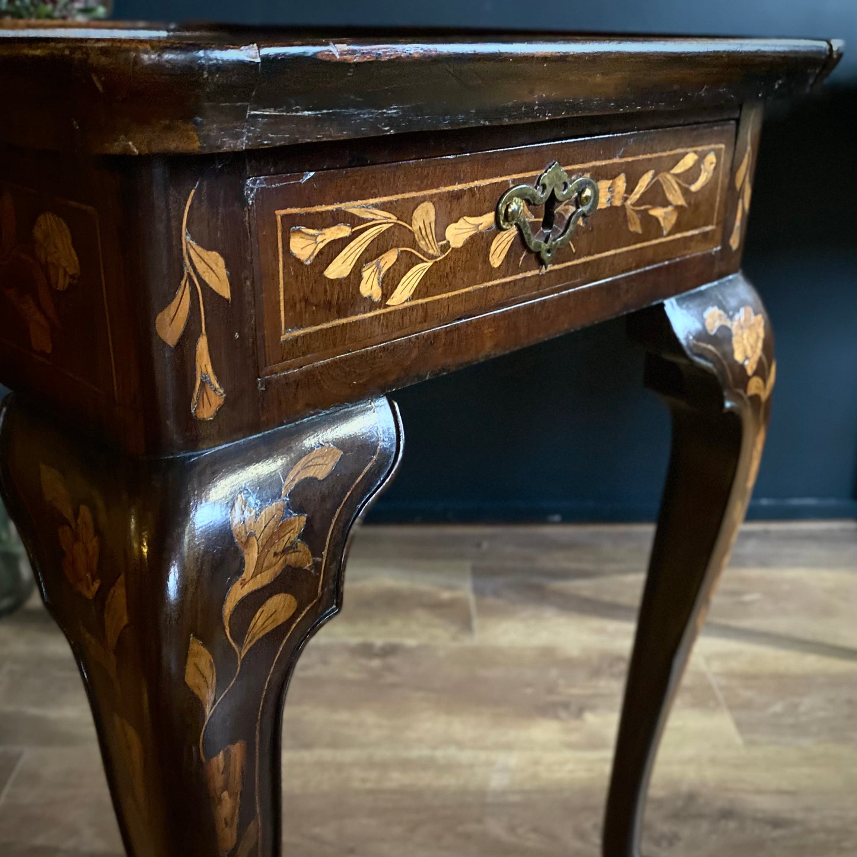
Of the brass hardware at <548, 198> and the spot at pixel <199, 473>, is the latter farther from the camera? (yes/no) No.
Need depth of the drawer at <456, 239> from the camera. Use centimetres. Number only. 79.7
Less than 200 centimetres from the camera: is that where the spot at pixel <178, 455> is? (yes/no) Yes.
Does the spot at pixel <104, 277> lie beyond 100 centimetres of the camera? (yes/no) No.
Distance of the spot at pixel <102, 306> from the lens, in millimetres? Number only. 693
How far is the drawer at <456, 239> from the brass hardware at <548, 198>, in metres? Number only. 0.084
